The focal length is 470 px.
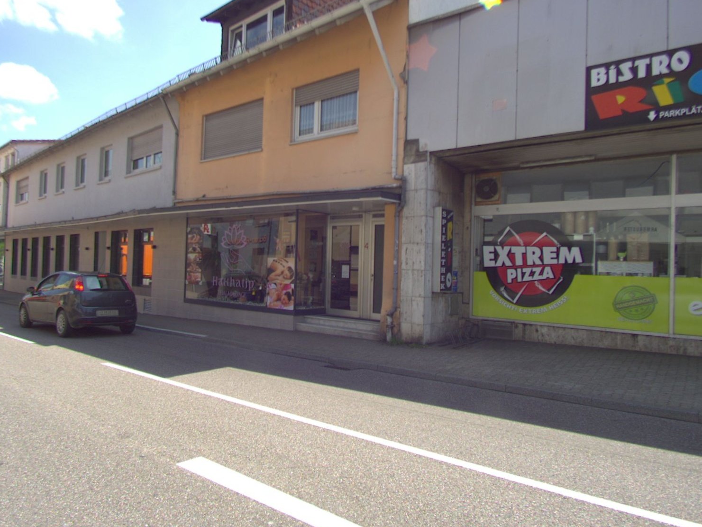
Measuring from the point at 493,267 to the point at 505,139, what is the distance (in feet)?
8.54

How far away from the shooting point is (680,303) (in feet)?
26.9

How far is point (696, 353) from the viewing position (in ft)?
26.4

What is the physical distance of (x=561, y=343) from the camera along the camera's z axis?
911 centimetres

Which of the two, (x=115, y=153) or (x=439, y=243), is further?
(x=115, y=153)

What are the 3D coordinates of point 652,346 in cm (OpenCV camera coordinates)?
(497, 134, 838)

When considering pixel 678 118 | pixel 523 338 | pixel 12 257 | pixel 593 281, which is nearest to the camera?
pixel 678 118

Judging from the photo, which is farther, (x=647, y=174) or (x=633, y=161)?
(x=647, y=174)

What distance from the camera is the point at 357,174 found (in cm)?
1004

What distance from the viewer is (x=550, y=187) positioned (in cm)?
1171

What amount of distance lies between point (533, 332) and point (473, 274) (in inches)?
61.5

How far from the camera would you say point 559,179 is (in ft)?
34.9

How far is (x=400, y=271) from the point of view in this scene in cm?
938

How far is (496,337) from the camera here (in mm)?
9786

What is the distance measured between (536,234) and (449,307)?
6.99 ft

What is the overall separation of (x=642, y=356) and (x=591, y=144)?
11.4 feet

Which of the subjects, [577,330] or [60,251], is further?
[60,251]

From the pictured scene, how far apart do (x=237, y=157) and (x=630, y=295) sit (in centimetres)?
916

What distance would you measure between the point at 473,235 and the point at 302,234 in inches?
201

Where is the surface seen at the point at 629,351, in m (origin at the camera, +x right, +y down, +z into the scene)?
(4.67, 1.44, 8.48)

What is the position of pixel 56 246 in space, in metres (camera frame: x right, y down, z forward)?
(-13.61, -0.77, 20.70)

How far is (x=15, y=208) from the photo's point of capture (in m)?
25.2

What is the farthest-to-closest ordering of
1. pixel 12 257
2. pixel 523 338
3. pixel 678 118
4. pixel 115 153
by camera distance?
pixel 12 257 → pixel 115 153 → pixel 523 338 → pixel 678 118
